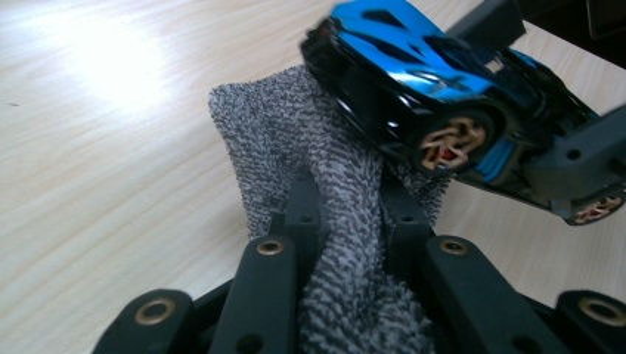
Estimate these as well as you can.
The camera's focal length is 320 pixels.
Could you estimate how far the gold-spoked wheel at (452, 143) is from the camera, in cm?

About 8.6 centimeters

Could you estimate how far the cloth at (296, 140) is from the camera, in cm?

About 10.7 centimeters

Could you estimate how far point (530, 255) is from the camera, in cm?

About 18.7 centimeters

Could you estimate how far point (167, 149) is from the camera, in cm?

About 18.5 centimeters

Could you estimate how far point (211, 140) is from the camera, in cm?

About 19.5 centimeters

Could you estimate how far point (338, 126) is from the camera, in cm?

About 9.6 centimeters

